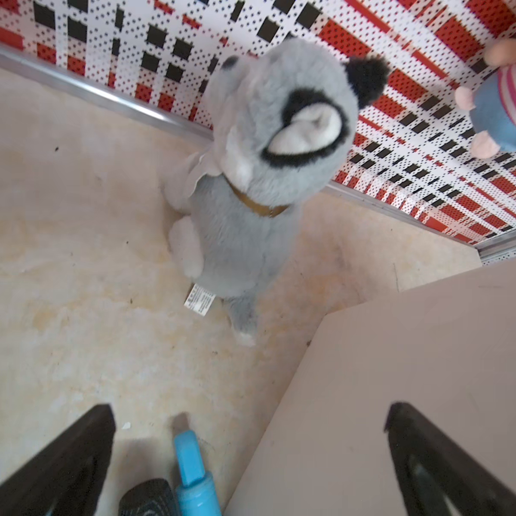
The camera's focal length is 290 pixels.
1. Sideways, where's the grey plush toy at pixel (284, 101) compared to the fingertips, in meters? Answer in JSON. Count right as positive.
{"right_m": 0.021}
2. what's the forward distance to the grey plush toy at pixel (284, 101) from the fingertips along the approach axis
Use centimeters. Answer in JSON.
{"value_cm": 13.5}
